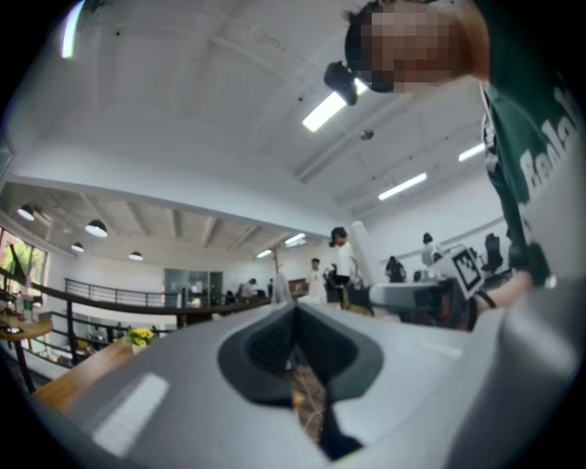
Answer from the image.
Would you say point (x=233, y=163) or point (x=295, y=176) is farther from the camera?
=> Point (x=295, y=176)
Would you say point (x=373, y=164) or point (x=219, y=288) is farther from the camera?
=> Point (x=219, y=288)
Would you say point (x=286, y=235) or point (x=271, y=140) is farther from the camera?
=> Point (x=286, y=235)
